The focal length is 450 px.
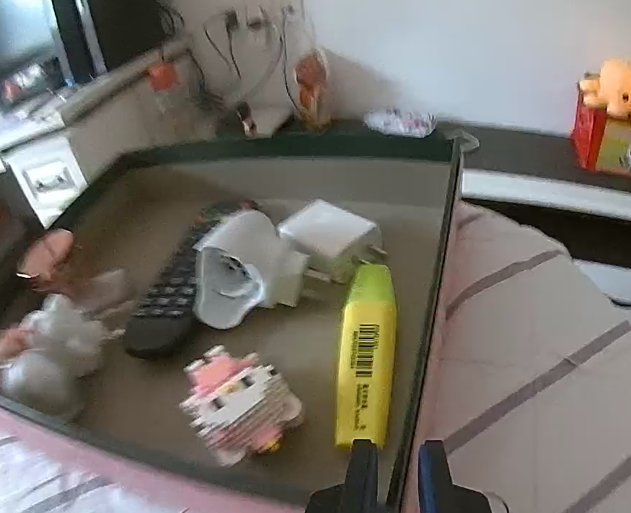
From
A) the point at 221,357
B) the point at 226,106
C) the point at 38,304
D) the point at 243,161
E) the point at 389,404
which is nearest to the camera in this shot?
the point at 389,404

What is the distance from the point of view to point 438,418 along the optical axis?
181 mm

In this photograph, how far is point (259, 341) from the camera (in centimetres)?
23.3

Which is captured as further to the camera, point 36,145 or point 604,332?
point 36,145

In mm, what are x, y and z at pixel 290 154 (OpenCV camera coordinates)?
(-19, -73, 313)

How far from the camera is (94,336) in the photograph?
0.756 ft

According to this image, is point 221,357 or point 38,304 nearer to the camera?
point 221,357

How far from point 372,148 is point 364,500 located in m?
0.246

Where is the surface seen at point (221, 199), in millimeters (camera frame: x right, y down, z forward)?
(-75, -47, 351)

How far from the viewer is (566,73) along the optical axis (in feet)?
3.132

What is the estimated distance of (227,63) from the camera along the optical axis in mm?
1236

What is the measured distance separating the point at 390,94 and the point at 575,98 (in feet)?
1.639

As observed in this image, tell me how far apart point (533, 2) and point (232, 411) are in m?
1.138

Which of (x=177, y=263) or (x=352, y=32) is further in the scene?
(x=352, y=32)

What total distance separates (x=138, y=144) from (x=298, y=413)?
3.613ft

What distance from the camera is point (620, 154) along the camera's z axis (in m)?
0.835

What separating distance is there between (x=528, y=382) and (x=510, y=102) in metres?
1.084

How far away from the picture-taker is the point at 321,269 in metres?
0.257

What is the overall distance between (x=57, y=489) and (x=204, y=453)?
0.315 feet

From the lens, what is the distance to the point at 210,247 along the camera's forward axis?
22.0 cm

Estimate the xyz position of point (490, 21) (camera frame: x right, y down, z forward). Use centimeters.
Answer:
(40.0, -61.6, 95.1)

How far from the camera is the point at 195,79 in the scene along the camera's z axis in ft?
4.181

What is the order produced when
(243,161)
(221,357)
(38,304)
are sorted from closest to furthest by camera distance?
(221,357) → (38,304) → (243,161)
